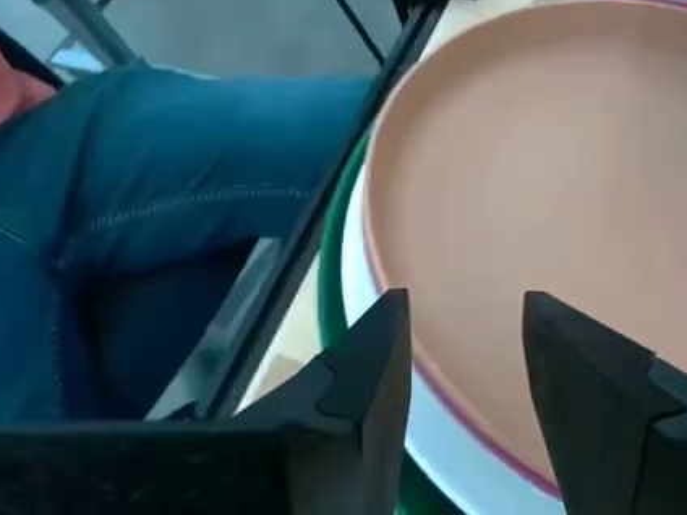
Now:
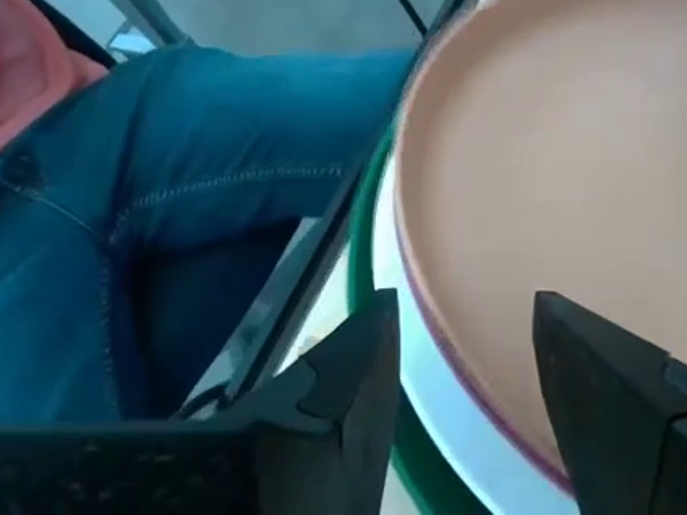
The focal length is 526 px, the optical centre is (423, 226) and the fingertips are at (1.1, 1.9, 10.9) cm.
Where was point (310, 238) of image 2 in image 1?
[266, 259]
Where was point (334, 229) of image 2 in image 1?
[303, 243]
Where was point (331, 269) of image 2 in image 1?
[300, 284]
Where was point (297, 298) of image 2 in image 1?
[266, 314]
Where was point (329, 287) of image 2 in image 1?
[297, 303]
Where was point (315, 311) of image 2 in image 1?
[284, 328]
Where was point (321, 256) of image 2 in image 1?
[289, 271]
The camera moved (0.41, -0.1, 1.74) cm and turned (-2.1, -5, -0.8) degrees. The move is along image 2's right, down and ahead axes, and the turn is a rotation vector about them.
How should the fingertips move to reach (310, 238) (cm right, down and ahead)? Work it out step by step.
In image 1: (266, 259)
Lens distortion: small
With the camera's turn undone = (266, 259) rotated by (2.1, 5, 0.8) degrees = (315, 237)
Parallax in x = 315 − 310 = 5 px, too small to triangulate
Estimated depth ≈ 26.4 cm
Right of the camera = (x − centre x) × depth ÷ focal length = (310 − 423) × 26.4 ÷ 526 = -5.7 cm
Down from the camera = (y − centre y) × depth ÷ focal length = (238 − 226) × 26.4 ÷ 526 = 0.6 cm
Offset = (right, down, depth) − fingertips = (-5.7, 0.6, 26.4) − (1.1, 1.9, 10.9) = (-6.8, -1.3, 15.5) cm
Between the fingers? no
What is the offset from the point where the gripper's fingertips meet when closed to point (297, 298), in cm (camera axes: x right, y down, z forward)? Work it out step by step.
In image 1: (266, 314)
Lens distortion: small
With the camera's turn undone = (266, 314) rotated by (2.1, 5, 0.8) degrees = (314, 291)
Parallax in x = 314 − 297 = 17 px
Pixels from centre = 314 − 423 = -109 px
Depth = (focal length × move right − pixels from centre × move ahead) ÷ parallax = (526 × 0.41 − (-109) × 1.74) ÷ 17 = (215.66 − (-189.66)) ÷ 17 = 405.32 ÷ 17 = 23.8 cm
Right of the camera = (x − centre x) × depth ÷ focal length = (297 − 423) × 23.8 ÷ 526 = -5.7 cm
Down from the camera = (y − centre y) × depth ÷ focal length = (298 − 226) × 23.8 ÷ 526 = 3.3 cm
Offset = (right, down, depth) − fingertips = (-5.7, 3.3, 23.8) − (1.1, 1.9, 10.9) = (-6.8, 1.4, 12.9) cm
Between the fingers? no
